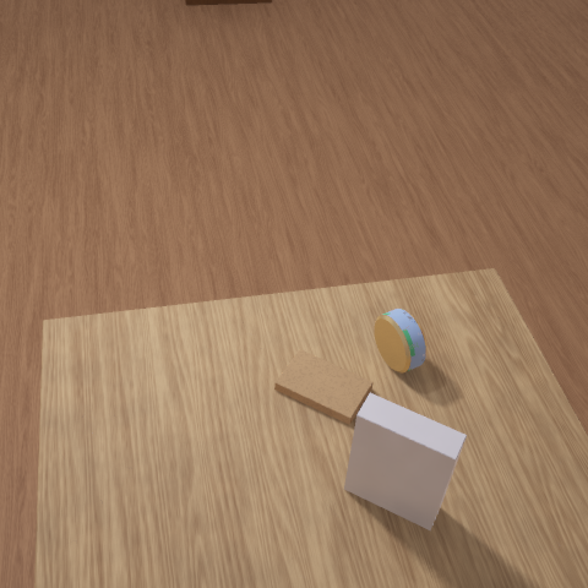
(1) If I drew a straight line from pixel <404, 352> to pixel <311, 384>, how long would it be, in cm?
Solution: 13.2
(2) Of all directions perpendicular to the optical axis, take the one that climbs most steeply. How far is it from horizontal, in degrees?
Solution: 44
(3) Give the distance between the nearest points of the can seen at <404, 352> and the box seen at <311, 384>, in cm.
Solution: 4.1
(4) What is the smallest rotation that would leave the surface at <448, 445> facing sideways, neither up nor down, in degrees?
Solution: 90
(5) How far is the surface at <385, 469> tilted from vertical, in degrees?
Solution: 0
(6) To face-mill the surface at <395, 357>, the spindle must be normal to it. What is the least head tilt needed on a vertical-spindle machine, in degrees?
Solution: 90
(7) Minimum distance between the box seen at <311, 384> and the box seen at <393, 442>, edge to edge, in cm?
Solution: 6.3
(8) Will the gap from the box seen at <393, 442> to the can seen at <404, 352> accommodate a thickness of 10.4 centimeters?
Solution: yes
